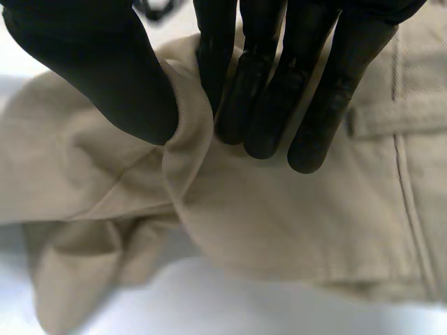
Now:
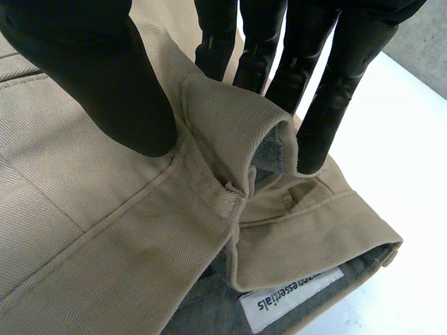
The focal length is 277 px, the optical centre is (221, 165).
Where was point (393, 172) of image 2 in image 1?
out of view
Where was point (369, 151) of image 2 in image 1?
out of view
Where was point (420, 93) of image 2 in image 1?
out of view
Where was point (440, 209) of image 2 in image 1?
out of view
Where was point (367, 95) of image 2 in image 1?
out of view
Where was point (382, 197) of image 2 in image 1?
out of view
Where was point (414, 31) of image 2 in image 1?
out of view
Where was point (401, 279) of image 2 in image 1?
out of view
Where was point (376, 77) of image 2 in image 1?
out of view
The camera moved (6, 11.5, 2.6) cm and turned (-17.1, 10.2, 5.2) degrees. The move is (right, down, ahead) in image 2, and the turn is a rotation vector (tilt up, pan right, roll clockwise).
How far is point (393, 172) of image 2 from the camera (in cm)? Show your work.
In image 1: out of view, so can't triangulate
Depth by eye ≈ 27.1 cm
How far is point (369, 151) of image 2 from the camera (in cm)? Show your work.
In image 1: out of view, so can't triangulate
Depth by eye ≈ 28.4 cm
